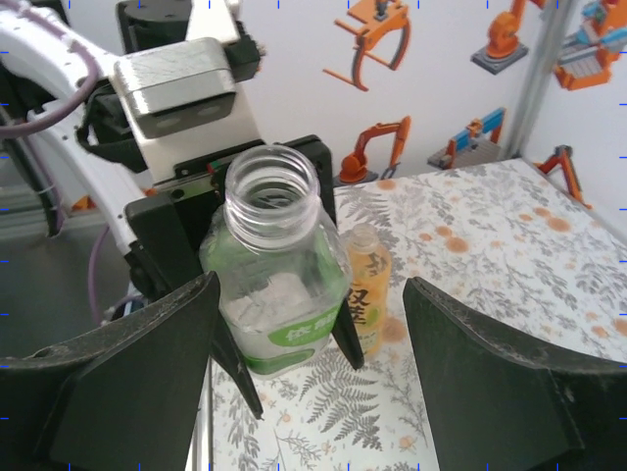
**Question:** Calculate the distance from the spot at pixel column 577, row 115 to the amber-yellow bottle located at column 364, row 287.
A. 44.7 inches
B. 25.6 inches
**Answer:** B. 25.6 inches

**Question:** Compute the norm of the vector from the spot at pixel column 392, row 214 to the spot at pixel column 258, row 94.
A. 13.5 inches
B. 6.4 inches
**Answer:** A. 13.5 inches

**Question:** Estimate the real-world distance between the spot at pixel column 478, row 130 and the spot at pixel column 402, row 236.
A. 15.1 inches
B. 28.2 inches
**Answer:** A. 15.1 inches

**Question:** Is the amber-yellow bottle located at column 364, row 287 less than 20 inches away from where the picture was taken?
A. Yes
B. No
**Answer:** A. Yes

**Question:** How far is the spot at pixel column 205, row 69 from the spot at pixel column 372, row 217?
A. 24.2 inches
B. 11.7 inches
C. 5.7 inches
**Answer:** A. 24.2 inches

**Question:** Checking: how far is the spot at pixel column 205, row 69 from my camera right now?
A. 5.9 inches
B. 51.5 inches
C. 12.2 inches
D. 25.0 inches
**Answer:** A. 5.9 inches

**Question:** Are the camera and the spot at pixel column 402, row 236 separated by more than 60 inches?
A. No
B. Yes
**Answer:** A. No

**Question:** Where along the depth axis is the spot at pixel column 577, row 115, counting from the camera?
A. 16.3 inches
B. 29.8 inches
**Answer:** B. 29.8 inches

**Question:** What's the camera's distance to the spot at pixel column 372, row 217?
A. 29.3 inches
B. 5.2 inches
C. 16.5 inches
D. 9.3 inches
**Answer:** A. 29.3 inches

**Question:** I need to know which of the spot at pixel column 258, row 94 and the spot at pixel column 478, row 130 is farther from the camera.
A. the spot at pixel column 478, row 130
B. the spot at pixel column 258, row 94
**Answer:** A. the spot at pixel column 478, row 130

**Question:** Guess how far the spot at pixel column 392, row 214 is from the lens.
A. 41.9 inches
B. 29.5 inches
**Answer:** B. 29.5 inches

